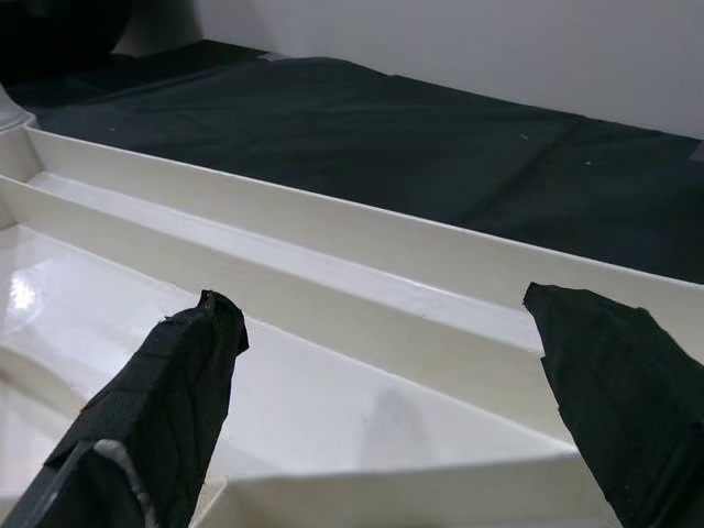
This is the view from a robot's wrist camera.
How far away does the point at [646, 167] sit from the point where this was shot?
32.8 cm

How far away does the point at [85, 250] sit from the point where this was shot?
26.1 cm

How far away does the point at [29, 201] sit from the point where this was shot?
26.9 cm

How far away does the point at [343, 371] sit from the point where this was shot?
18.1 cm

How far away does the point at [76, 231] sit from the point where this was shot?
25.8 cm

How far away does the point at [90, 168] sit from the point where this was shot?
30.3 cm

